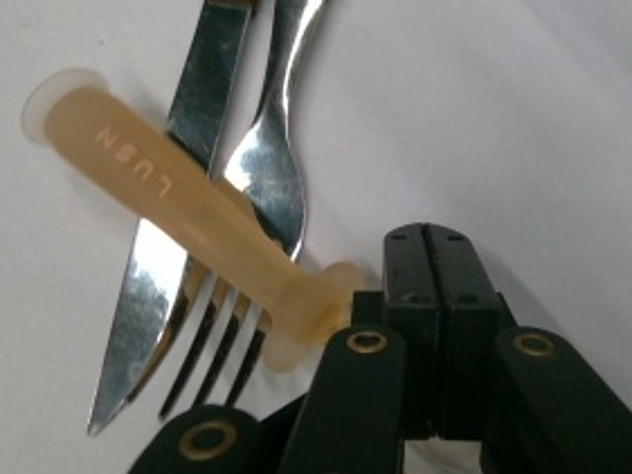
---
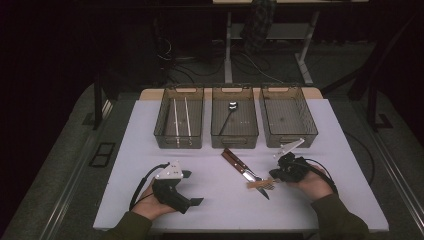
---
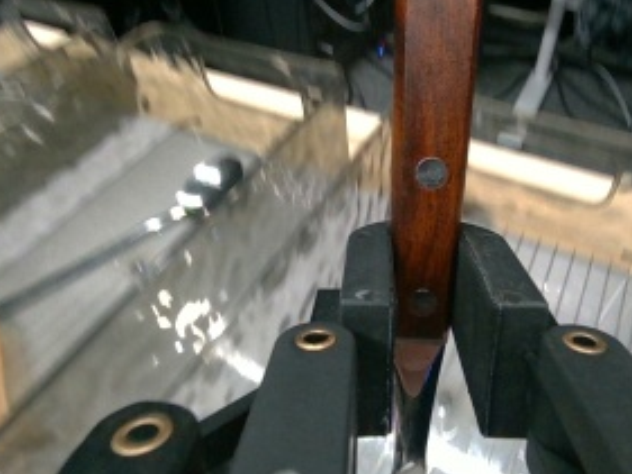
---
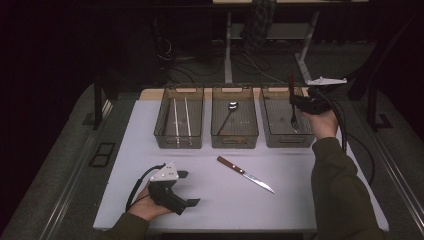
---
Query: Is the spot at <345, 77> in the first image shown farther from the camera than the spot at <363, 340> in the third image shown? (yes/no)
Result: Yes.
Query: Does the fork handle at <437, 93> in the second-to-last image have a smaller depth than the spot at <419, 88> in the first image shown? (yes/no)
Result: Yes.
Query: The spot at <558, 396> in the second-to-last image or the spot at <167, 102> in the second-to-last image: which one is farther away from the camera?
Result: spot at <167, 102> in the second-to-last image
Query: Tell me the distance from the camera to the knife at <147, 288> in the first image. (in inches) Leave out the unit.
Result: 4.6
